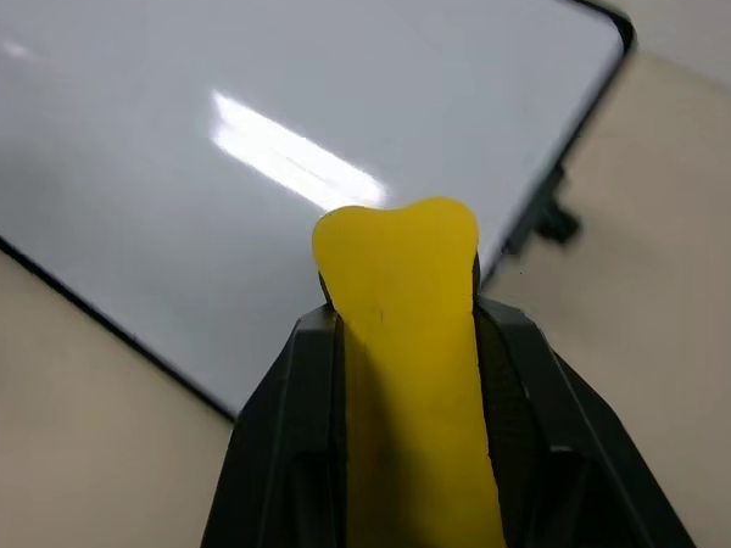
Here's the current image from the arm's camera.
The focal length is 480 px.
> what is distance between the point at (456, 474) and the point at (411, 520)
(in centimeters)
1.0 cm.
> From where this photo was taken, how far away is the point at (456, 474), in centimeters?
8.0 cm.
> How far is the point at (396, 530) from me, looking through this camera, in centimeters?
7.8 cm.
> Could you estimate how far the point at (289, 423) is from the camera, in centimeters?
6.4 cm.
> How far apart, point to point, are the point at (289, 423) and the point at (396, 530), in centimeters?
3.0 cm.
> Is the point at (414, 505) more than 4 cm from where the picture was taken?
Yes.
